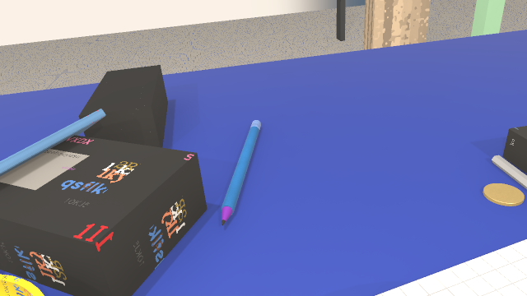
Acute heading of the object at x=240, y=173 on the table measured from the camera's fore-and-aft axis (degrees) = 10
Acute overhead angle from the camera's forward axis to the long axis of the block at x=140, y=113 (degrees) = 7
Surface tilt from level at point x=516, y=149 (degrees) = 90
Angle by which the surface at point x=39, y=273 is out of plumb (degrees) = 0
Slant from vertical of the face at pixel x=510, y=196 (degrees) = 90
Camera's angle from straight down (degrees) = 62
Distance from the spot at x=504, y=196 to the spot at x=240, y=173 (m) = 0.146
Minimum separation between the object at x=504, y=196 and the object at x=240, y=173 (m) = 0.134
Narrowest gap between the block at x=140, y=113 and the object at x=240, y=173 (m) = 0.061
